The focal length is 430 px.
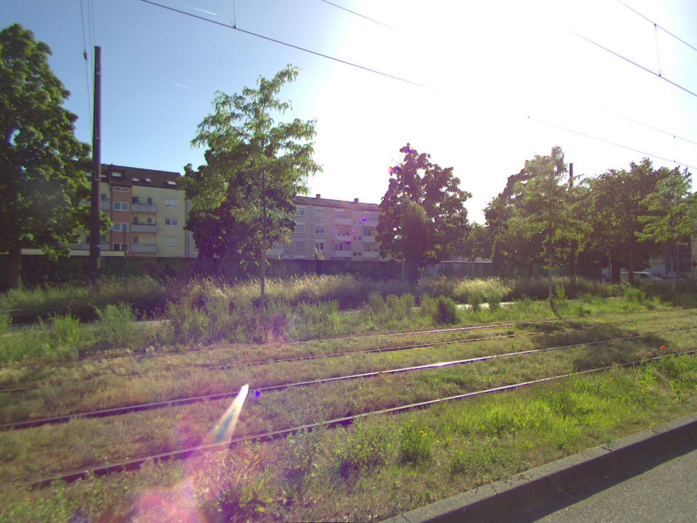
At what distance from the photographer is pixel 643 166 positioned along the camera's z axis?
34294 millimetres

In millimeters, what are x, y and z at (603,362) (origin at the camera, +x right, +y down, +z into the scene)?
(3931, 1502, 6776)

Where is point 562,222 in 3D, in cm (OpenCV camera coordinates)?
(846, -149, 1740)

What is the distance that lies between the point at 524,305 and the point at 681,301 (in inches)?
422

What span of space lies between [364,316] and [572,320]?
19.8 feet

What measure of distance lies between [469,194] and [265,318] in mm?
27183

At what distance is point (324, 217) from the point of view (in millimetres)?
77945

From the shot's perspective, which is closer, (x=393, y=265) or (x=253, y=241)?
(x=253, y=241)

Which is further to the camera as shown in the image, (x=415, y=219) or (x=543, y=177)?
(x=415, y=219)

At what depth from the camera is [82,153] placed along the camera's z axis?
862 inches

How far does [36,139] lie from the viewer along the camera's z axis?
1920 centimetres

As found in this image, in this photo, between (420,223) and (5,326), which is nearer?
(5,326)

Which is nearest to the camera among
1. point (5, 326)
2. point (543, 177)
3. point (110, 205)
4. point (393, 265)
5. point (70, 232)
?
point (5, 326)

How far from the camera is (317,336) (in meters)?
8.61

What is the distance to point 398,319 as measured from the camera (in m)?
11.6

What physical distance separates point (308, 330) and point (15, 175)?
682 inches

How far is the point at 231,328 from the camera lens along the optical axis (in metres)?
9.36

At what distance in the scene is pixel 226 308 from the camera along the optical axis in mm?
10719

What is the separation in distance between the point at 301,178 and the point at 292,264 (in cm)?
2074

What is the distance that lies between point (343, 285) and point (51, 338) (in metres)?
13.7

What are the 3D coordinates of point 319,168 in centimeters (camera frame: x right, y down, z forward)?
(-67, -208, 991)

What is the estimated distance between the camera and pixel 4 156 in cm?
1954

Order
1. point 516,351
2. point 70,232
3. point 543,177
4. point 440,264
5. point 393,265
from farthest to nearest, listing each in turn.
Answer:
point 440,264, point 393,265, point 70,232, point 543,177, point 516,351
